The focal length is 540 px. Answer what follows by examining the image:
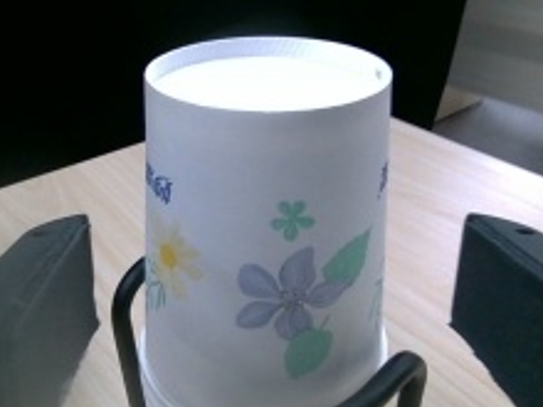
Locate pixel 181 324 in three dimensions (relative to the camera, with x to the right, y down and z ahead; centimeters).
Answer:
(-2.1, 2.8, 12.3)

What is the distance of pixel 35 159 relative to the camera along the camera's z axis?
87.8 centimetres

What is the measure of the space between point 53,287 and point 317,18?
46.04 inches

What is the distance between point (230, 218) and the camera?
0.106 m

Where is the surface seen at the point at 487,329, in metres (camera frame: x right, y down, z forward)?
(0.037, 0.021, 0.094)

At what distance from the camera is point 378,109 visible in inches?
4.29

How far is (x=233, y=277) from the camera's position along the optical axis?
0.112 m

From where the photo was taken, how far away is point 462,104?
2.052m

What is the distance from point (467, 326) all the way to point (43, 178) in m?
0.445

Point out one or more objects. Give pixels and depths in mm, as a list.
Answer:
- top cup [267,225]: 106 mm

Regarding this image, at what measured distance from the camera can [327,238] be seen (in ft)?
0.361

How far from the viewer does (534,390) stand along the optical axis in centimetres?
8.3

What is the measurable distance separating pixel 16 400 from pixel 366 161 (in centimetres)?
7.5

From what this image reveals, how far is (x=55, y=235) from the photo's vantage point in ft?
0.283

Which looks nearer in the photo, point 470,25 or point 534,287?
point 534,287

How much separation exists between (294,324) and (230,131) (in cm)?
4.5

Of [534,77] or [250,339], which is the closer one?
[250,339]

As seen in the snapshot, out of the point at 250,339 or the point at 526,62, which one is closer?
the point at 250,339
